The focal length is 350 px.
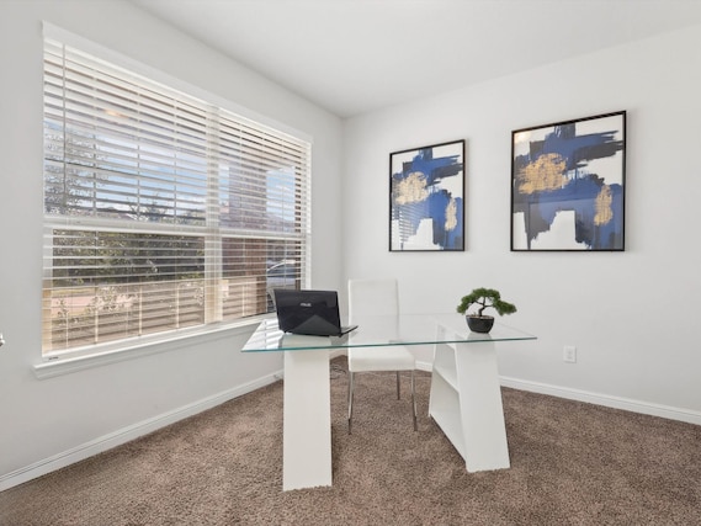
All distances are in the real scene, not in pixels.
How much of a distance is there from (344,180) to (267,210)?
3.57 feet

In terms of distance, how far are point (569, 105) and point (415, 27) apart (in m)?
1.32

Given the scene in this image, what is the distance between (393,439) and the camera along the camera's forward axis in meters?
2.06

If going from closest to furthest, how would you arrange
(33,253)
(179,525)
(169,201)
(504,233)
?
1. (179,525)
2. (33,253)
3. (169,201)
4. (504,233)

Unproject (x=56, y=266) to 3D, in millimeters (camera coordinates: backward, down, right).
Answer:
(-1866, 19, -1515)

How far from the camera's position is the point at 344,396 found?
2.72 m

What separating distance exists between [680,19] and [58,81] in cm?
363

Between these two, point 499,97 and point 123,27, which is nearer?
point 123,27

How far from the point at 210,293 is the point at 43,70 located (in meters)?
1.51

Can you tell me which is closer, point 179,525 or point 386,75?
point 179,525

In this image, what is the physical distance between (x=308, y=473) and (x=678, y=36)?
3.46m

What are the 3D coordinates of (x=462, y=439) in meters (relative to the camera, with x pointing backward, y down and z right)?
(-1.88, 0.96, 0.62)

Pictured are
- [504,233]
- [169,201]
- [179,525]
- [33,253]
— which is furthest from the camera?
[504,233]

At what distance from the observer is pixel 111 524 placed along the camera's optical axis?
1.47 meters

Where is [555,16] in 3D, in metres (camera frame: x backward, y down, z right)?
(-2.11, -1.53, 1.27)

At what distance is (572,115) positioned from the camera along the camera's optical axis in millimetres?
2563

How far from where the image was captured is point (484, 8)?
2063 mm

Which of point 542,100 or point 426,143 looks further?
point 426,143

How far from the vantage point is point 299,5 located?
6.92 ft

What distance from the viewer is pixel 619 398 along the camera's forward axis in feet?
7.93

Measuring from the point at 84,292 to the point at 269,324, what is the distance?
39.3 inches

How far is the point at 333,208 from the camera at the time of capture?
12.1 feet

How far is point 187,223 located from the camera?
8.04 ft
